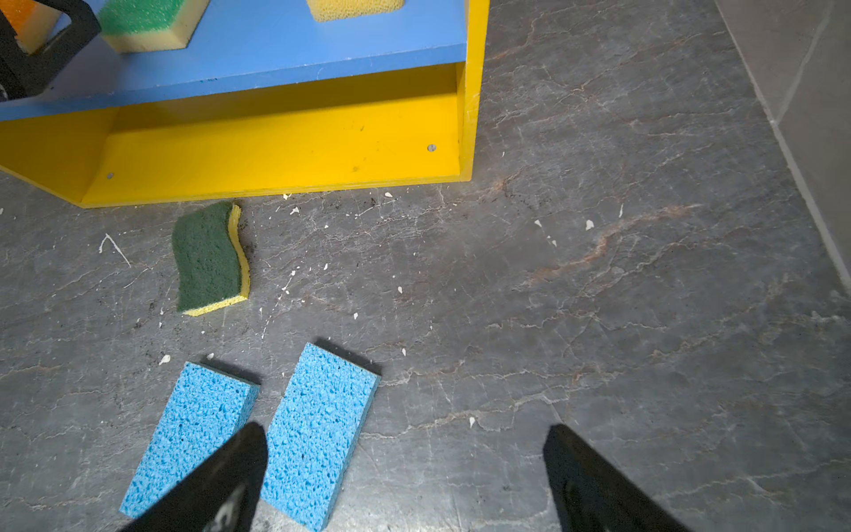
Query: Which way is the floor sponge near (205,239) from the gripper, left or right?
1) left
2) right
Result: 1)
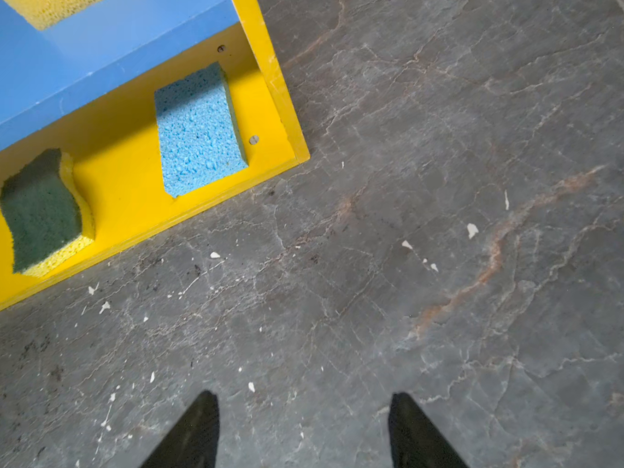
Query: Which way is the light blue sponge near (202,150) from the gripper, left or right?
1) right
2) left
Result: 2)
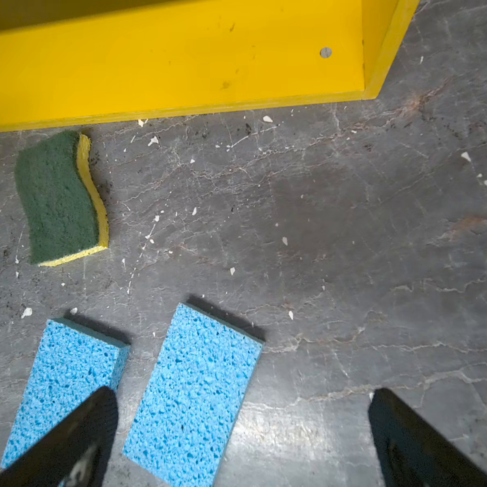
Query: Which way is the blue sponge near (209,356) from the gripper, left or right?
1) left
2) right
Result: 1)
